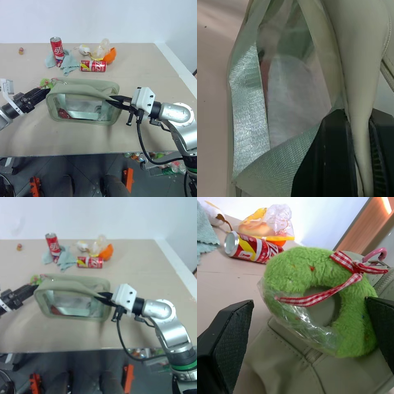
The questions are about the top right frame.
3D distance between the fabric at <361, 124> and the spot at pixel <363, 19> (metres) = 0.050
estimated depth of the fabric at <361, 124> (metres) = 0.077
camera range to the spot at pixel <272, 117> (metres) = 0.204
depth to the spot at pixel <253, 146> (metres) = 0.177
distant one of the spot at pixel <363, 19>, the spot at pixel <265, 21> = spot at pixel <265, 21>
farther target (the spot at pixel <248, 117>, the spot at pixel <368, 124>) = spot at pixel <248, 117>
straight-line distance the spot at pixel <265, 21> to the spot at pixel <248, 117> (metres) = 0.074
